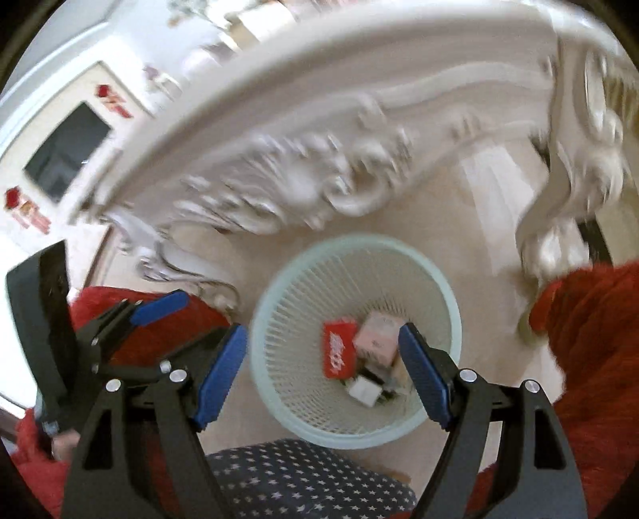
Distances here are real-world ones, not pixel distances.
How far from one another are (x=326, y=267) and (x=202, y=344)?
9.68 inches

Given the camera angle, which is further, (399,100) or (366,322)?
(366,322)

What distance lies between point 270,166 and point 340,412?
319 millimetres

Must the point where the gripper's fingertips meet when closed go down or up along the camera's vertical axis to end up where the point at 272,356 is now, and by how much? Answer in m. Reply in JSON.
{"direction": "down", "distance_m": 0.091}

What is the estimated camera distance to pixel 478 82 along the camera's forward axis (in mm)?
135

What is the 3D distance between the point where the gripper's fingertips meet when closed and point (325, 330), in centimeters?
29.8

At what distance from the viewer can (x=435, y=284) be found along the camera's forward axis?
0.25 meters

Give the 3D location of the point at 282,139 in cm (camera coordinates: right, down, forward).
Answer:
(-3.6, -10.7, 19.4)

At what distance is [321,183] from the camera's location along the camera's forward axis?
24.3 cm

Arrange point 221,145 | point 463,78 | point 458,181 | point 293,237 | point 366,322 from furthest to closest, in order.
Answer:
1. point 293,237
2. point 458,181
3. point 366,322
4. point 221,145
5. point 463,78

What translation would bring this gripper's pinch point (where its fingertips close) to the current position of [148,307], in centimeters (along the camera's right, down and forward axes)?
(-15.5, 0.4, 4.4)

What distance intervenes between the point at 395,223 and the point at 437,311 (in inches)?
13.79

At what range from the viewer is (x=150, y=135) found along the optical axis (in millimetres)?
161

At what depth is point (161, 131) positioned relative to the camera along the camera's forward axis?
0.504 feet

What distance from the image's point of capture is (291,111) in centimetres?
17.0

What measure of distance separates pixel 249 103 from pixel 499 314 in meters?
0.51

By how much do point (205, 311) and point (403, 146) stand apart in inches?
19.89

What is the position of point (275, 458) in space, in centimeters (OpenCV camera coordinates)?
(-5.8, 23.7, 21.9)

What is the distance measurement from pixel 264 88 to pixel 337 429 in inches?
12.62

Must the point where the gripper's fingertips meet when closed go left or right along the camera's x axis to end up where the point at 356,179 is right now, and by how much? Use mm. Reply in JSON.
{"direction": "right", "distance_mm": 32}

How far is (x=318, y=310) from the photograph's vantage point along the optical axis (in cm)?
40.3

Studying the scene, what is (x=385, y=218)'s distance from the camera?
0.60 metres

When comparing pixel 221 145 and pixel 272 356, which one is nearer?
pixel 221 145

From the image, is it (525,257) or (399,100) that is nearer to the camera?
(399,100)

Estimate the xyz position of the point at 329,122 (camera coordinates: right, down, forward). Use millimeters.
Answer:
(5, -116, 182)

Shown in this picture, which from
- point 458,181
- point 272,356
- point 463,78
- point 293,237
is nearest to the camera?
point 463,78

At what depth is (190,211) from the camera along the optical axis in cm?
30.9
